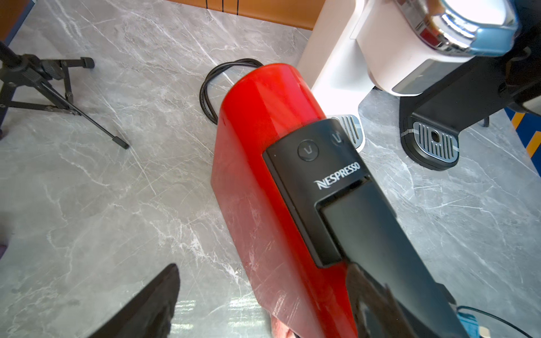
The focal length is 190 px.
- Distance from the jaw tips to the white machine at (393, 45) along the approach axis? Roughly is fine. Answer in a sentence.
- Measured along the approach axis, the fingertips are short of the white machine at (393, 45) by 0.16 m.
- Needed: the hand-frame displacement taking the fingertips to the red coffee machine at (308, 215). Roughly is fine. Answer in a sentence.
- To bring the fingertips to the red coffee machine at (308, 215), the gripper must move 0.02 m to the right, 0.02 m up and 0.02 m forward.
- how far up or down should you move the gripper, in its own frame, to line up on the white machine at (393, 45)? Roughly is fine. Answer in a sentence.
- The vertical component of the white machine at (393, 45)'s offset from the gripper axis, in the wrist image, is 0.10 m up.
